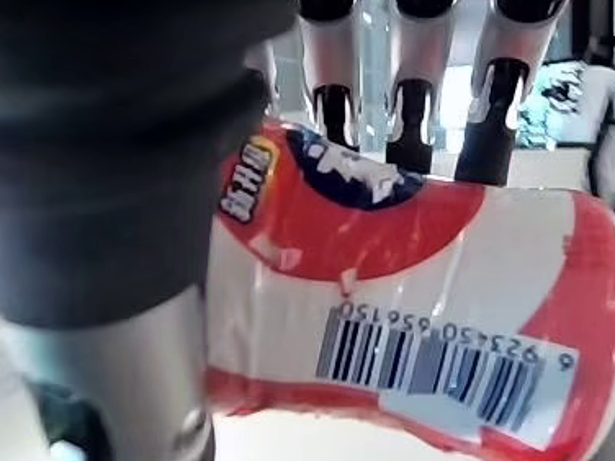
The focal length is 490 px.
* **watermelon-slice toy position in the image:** Not visible.
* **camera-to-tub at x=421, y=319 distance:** 10.0 cm.
